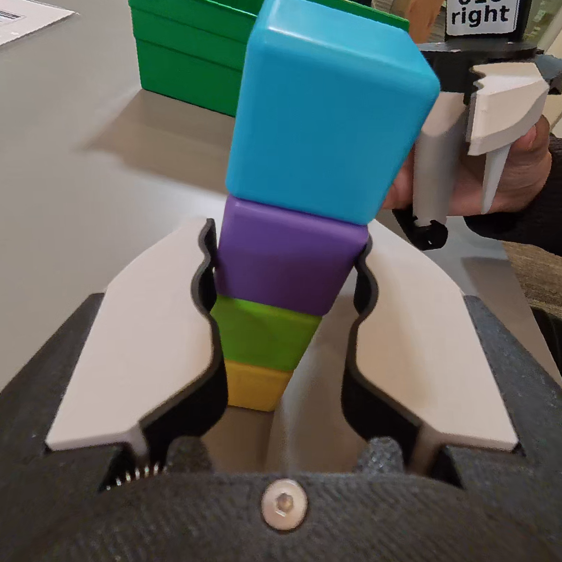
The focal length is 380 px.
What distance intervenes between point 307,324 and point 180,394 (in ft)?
0.234

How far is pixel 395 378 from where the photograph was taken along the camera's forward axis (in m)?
0.073

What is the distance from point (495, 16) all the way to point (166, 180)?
9.70 inches

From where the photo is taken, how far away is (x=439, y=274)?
0.317ft

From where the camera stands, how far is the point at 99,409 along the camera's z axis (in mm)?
69

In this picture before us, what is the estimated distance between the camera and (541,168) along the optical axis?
0.242m

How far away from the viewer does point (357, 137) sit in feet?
0.273

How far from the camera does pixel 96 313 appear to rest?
87mm

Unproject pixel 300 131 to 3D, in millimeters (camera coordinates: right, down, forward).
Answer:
(5, -34, 84)

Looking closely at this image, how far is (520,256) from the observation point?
1614 mm

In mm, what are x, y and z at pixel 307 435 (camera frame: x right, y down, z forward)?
(13, 75, 195)

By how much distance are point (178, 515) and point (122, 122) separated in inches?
14.15

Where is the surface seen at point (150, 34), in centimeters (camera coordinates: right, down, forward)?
(-12.1, -23.0, 33.4)

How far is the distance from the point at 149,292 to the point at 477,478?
0.075m

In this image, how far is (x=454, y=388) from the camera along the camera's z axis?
0.231 ft

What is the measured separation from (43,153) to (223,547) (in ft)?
1.048

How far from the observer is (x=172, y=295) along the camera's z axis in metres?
0.092
